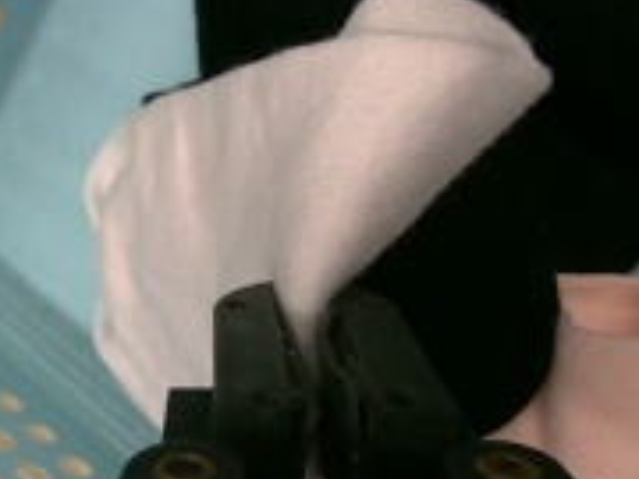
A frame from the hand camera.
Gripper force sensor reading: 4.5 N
I'm wondering how far the spot @ (615,86) is from the white sock @ (296,193).
Approximately 0.069 m.
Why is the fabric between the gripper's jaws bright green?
The fabric between the jaws isn't bright green; it is white.
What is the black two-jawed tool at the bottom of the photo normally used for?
gripping and picking things up
Along the viewing direction, how far away is the spot @ (615,86)?
The camera is 0.153 m from the spot @ (615,86).
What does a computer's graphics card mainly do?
A graphics card mainly renders the images that are shown on the screen.
Tell me if the point at (605,342) is nearer to the camera than 0.07 m.
No
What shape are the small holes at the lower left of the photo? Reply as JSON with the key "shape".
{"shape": "oval"}
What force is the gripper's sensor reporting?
The gripper's force sensor is reporting 4.5 N.
How much farther off is the point at (615,473) than the white sock @ (296,193)?
Looks like 0.023 m.
